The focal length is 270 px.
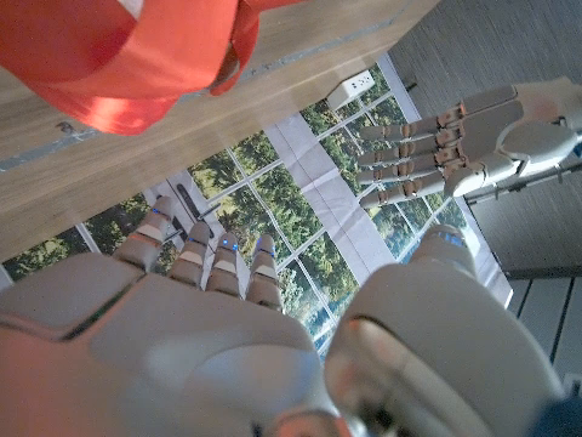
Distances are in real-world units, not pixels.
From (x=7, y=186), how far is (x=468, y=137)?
0.460 meters

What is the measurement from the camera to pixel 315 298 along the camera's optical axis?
2.112 feet

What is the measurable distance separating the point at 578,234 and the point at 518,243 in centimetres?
27.6

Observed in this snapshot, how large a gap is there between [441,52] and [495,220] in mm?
1076

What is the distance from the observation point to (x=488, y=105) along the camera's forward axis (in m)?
0.302

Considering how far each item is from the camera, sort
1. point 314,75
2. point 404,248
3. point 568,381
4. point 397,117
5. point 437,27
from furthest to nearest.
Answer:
point 437,27 → point 568,381 → point 397,117 → point 404,248 → point 314,75

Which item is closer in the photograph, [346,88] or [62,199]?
[62,199]

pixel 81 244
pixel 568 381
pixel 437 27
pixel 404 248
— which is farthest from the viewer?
pixel 437 27

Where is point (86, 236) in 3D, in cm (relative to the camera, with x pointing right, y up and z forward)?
(-36.1, -2.8, 44.3)

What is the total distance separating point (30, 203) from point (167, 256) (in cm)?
23.4

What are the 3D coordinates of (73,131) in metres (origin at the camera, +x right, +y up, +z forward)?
(-0.204, 0.075, 0.236)

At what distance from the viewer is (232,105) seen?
1.401 ft

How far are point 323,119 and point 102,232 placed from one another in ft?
2.098

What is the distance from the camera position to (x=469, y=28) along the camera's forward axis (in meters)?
1.628

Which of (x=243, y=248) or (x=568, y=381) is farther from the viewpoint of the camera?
(x=568, y=381)

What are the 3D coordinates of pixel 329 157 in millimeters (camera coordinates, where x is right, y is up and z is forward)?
(105, 161, 791)

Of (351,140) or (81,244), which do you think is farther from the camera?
(351,140)

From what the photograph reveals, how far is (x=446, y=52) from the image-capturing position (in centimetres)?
174.0

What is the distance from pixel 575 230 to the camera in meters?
1.736

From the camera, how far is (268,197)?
2.133ft

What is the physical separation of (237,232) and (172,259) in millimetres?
144

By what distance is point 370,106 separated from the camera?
94.2 centimetres

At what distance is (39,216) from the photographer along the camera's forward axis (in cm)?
33.1
